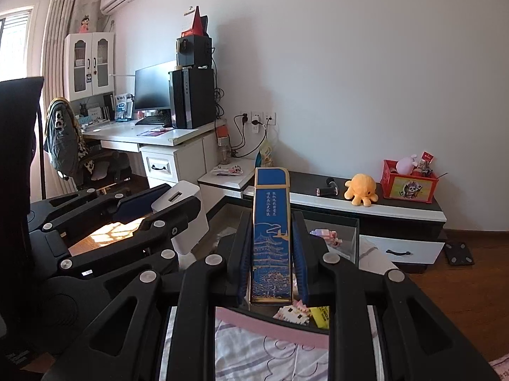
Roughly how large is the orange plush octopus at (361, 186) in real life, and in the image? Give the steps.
True size ≈ 14.7 cm
Opposite edges: (361, 173), (361, 201)
Size in the image = 201 − 173 = 28 px
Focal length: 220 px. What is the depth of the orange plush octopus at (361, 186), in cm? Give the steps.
Depth = focal length × true size ÷ size in the image = 220 × 14.7 ÷ 28 = 115.5 cm
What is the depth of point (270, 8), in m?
1.154
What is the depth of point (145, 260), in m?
0.082
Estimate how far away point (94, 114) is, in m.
1.742
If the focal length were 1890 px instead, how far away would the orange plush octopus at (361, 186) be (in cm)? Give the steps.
Depth = focal length × true size ÷ size in the image = 1890 × 14.7 ÷ 28 = 992.2 cm
